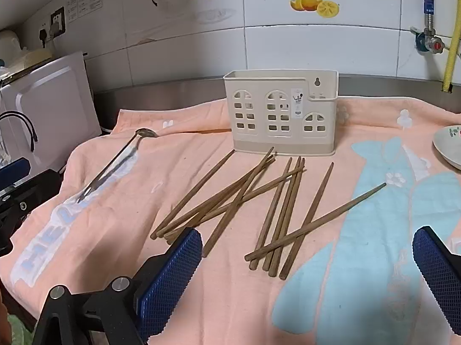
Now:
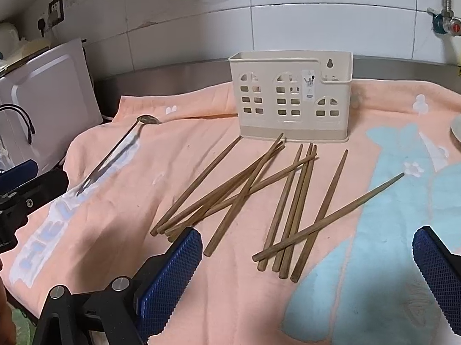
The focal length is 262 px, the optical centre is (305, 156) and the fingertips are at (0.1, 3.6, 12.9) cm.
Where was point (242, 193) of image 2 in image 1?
[235, 201]
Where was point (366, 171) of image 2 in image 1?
[350, 182]
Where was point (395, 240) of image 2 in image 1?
[376, 242]
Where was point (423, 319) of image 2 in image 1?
[402, 313]
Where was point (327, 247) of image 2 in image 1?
[313, 249]
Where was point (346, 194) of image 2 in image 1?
[331, 202]
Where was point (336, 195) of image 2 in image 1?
[322, 203]
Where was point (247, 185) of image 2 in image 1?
[240, 194]
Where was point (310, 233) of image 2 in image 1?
[298, 236]
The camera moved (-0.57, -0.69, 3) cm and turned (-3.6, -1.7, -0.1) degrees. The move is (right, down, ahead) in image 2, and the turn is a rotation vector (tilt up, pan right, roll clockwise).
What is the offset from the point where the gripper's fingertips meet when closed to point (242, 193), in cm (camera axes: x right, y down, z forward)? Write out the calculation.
Same point in image 1: (235, 201)
Lens distortion: small
Corrected for the turn = (235, 201) rotated by (3.6, 1.7, 0.1) degrees = (244, 184)
Parallax in y = 184 − 193 = -9 px, too small to triangulate
Depth ≈ 31.8 cm
Right of the camera ≈ -7.8 cm
Down from the camera ≈ 4.6 cm
From the fingertips = (right, down, depth) − fingertips = (-7.8, 4.6, 31.8) − (0.1, 3.6, 12.9) = (-7.9, 1.0, 18.9) cm
Would closing now pinch that exact spot? no
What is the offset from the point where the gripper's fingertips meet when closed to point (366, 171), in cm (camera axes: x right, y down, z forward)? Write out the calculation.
Same point in image 1: (350, 182)
Lens distortion: small
Corrected for the turn = (350, 182) rotated by (3.6, 1.7, 0.1) degrees = (358, 166)
Parallax in x = 358 − 366 = -8 px, too small to triangulate
Depth ≈ 37.0 cm
Right of the camera ≈ 8.9 cm
Down from the camera ≈ 2.2 cm
From the fingertips = (right, down, depth) − fingertips = (8.9, 2.2, 37.0) − (0.1, 3.6, 12.9) = (8.8, -1.4, 24.1) cm
Would closing now pinch that exact spot? no
